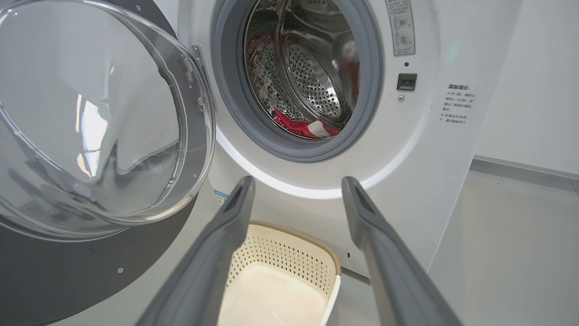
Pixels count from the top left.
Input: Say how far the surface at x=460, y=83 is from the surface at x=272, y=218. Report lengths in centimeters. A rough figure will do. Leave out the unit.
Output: 45
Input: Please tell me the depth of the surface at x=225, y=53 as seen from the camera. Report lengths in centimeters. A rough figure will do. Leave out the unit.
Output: 41
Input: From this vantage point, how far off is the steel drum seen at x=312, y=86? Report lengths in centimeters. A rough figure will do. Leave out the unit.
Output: 73
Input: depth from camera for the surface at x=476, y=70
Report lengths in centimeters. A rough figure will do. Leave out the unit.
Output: 22
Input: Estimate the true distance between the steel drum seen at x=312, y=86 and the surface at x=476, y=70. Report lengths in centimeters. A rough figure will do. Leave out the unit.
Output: 55
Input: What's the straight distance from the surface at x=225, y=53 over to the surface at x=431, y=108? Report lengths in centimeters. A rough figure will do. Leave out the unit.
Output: 36
